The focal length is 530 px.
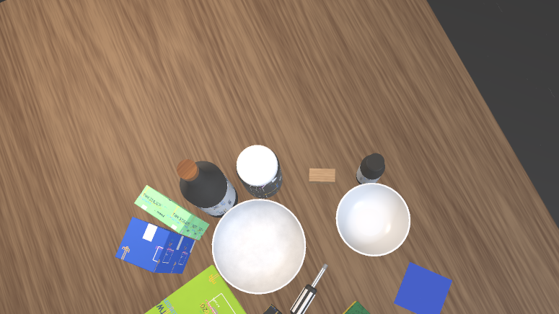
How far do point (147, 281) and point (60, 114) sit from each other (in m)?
0.406

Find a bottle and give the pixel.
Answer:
(206, 187)

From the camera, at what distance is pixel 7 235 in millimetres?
1064

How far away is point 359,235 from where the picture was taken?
3.364ft

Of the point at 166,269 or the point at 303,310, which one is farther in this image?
the point at 303,310

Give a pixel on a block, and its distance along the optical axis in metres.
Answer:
(322, 176), 1.035 metres

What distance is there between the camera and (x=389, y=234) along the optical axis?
3.339 feet

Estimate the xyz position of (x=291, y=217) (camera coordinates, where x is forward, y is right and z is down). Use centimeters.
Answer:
(101.3, 2.2, 11.8)

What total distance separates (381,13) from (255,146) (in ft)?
1.438

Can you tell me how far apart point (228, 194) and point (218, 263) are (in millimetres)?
153

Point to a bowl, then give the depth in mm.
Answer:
[373, 219], 1033 mm

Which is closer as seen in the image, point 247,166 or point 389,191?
point 247,166

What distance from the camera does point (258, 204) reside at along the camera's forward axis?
3.356 feet

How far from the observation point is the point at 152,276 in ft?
3.385

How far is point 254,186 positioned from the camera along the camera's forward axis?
931mm

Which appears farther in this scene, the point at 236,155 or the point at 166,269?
the point at 236,155

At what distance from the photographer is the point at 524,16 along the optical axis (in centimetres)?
189.0

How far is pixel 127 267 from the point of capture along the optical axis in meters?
1.038

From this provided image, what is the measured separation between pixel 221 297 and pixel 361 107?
474mm

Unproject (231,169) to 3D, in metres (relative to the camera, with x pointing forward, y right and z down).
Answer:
(1.073, -0.099, 0.026)
